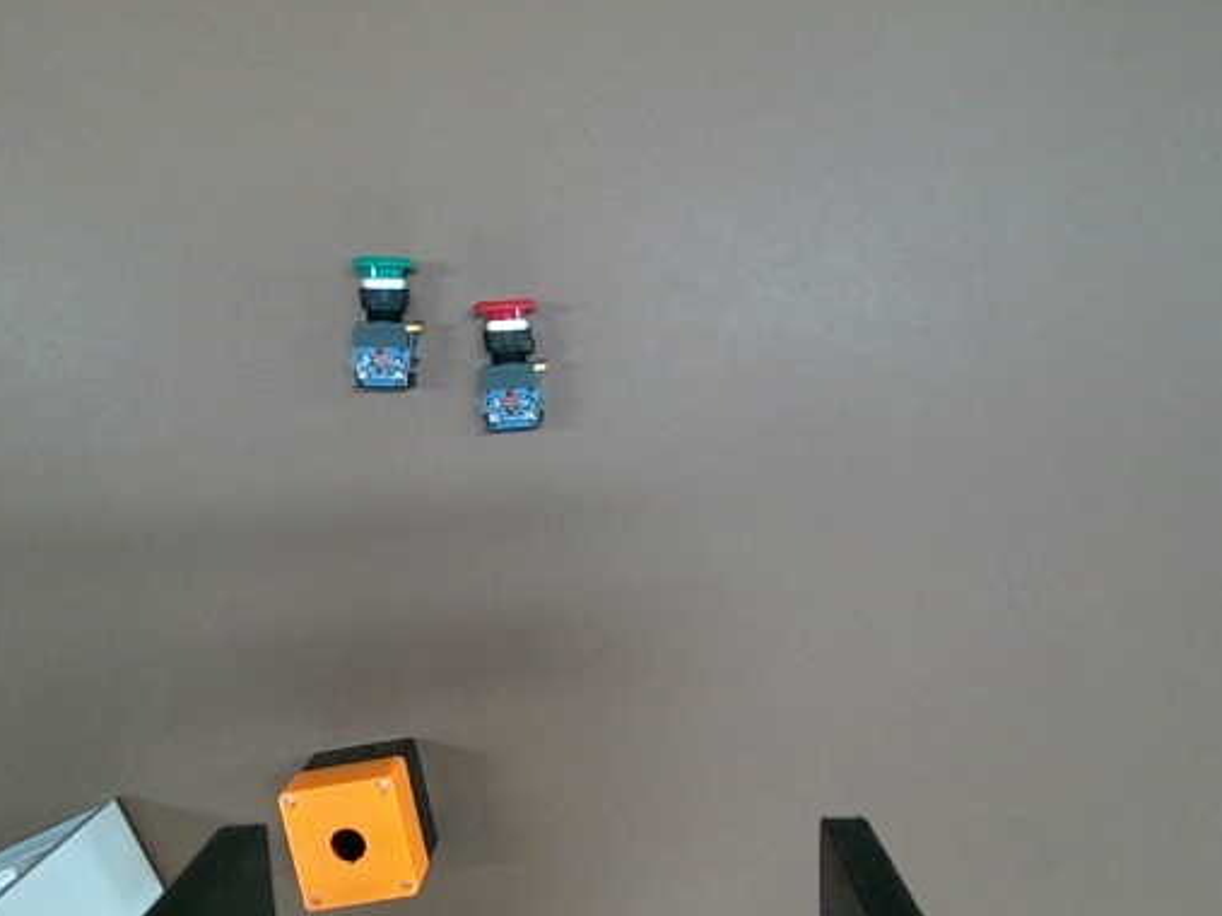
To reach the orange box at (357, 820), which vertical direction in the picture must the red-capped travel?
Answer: down
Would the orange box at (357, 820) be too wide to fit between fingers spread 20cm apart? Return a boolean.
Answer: false
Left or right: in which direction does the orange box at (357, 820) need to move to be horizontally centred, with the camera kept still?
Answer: right
